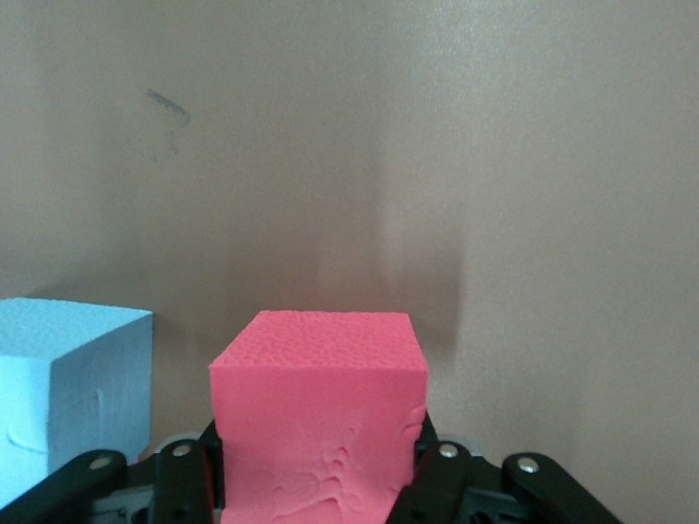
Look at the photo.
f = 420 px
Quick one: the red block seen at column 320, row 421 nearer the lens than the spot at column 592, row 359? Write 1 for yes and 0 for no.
1
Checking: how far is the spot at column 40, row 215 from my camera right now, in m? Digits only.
0.173
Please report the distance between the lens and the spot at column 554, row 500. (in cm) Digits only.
9.4
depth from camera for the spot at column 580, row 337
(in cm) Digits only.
16.9
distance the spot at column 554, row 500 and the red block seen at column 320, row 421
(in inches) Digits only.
2.3
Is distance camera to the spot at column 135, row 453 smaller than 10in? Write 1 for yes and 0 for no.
1
